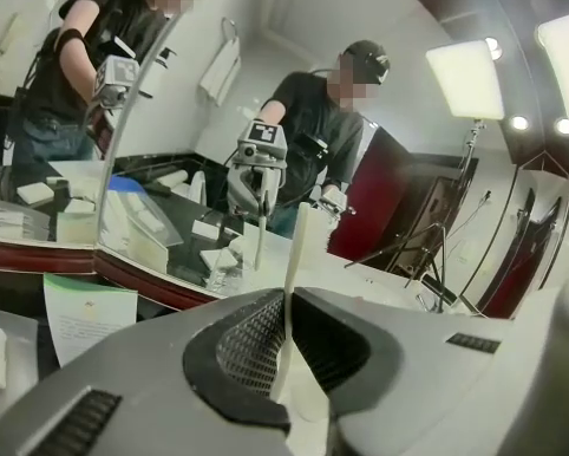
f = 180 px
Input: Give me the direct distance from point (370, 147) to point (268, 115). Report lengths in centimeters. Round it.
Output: about 137 centimeters
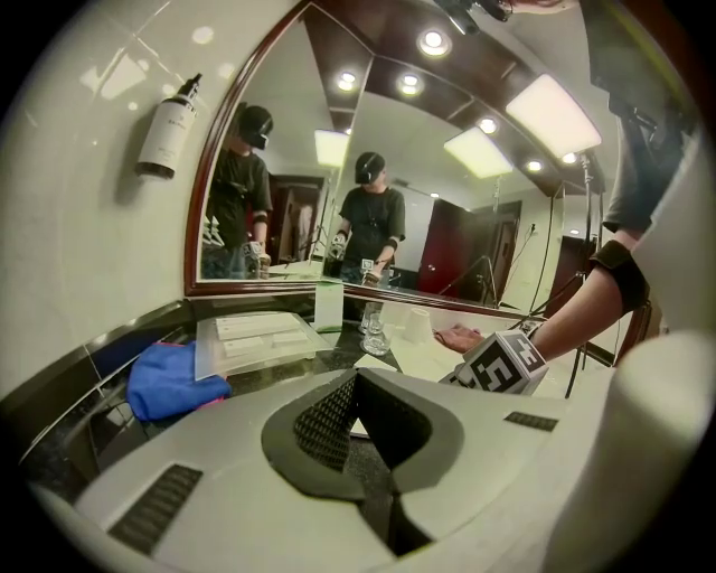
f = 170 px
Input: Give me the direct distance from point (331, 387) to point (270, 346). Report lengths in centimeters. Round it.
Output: about 28 centimeters
